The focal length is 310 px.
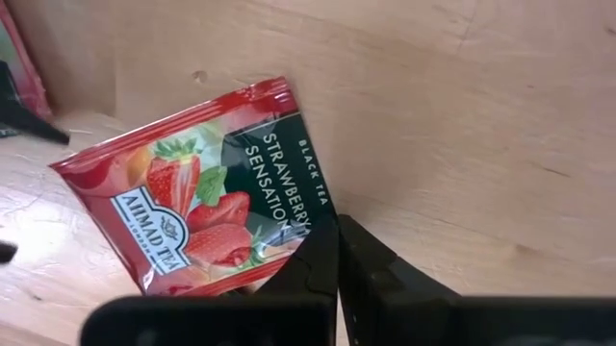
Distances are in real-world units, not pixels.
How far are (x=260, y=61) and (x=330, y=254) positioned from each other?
0.057m

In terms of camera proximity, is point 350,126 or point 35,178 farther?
point 35,178

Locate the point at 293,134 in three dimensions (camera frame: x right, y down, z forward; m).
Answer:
(-0.004, -0.011, 0.093)

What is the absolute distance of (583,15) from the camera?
0.237 feet

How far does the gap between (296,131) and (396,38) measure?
3.7cm

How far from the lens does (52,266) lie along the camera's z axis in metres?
0.144

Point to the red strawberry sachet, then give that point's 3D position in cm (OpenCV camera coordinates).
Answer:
[203,206], at (-3.4, 1.1, 10.1)

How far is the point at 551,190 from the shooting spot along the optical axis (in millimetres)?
89

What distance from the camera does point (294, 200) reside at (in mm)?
100

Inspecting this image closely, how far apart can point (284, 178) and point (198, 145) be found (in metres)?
0.028

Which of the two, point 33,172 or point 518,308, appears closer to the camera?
point 518,308

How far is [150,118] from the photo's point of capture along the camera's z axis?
104mm

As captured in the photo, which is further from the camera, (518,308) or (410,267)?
(410,267)

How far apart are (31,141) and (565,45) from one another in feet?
0.569

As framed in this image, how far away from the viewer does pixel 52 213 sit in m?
0.130

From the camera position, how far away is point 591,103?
0.079m

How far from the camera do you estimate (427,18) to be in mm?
78

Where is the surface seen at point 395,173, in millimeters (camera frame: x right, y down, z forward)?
(27, 1, 96)
